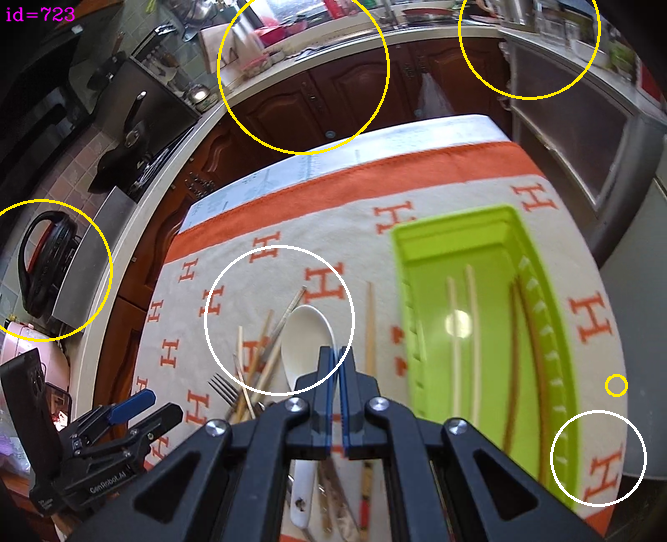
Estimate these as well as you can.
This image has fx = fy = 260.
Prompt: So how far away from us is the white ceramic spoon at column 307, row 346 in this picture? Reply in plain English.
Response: About 6.0 inches from the camera.

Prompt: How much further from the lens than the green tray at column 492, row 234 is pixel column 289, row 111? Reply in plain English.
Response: 23.6 inches more distance.

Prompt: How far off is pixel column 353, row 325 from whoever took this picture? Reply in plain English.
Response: 9.3 inches, roughly.

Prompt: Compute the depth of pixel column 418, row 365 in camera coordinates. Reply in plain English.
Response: 6.7 inches.

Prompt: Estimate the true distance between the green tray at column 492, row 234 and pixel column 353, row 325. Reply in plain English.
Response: Straight line: 6.2 inches.

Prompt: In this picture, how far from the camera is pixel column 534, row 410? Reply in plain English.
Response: I'd say 5.3 inches.

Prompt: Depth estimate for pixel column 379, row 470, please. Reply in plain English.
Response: Around 6.5 inches.

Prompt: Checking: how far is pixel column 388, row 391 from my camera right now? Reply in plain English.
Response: 7.7 inches.

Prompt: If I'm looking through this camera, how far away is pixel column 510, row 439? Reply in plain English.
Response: Depth: 5.3 inches.

